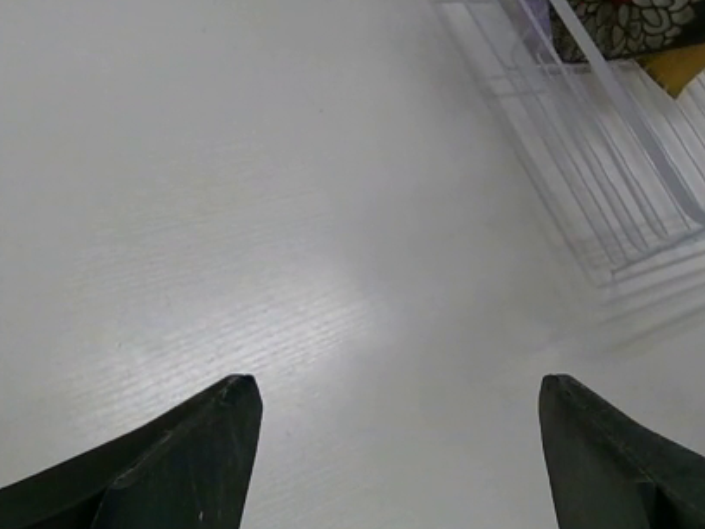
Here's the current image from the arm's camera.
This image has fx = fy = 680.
1. How far is the point at 406,483 located from the point at 595,63 in millimeters? Just the number.
316
2. Of the two, the rack near 695,166 and the point at 431,133, which one is farther back?
rack near 695,166
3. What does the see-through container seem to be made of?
Clear plastic
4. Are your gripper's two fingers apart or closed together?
My two gripper fingers are apart, with a wide gap between them.
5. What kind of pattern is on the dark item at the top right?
It has a pattern of pale, rounded petal-like or pebble-like shapes on a dark background.
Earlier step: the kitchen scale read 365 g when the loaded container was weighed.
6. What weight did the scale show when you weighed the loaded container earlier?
The scale showed 365 g.
